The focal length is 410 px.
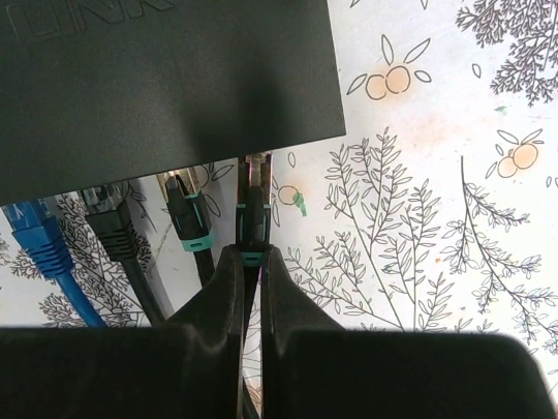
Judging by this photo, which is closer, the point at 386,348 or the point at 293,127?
the point at 386,348

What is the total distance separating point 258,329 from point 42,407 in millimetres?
49

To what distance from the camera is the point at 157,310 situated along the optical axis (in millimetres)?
170

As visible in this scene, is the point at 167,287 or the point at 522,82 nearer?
the point at 522,82

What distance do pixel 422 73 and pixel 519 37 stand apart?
35 mm

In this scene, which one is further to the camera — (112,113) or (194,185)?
(194,185)

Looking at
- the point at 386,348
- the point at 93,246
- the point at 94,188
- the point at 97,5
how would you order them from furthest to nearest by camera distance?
the point at 93,246
the point at 94,188
the point at 97,5
the point at 386,348

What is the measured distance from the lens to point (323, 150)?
156 millimetres

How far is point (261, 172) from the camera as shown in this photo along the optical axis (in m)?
0.13

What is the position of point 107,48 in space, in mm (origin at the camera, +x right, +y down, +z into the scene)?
(-48, -45, 110)

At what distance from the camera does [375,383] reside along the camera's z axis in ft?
0.11

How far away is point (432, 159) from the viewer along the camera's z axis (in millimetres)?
160

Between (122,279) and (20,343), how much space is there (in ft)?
0.49

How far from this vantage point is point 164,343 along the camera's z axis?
1.31 inches

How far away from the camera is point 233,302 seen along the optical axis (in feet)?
0.30

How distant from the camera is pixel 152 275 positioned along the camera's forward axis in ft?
0.56

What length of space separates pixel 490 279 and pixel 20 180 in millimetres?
190

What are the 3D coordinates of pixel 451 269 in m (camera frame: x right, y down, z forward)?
(0.075, 0.026, 0.180)

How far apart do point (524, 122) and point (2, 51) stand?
0.18 metres

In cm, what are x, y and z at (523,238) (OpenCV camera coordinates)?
(10.4, 1.2, 17.7)

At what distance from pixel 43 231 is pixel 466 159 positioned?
0.16 m

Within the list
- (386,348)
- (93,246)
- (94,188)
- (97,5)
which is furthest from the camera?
(93,246)

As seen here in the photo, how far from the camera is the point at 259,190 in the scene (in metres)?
0.13
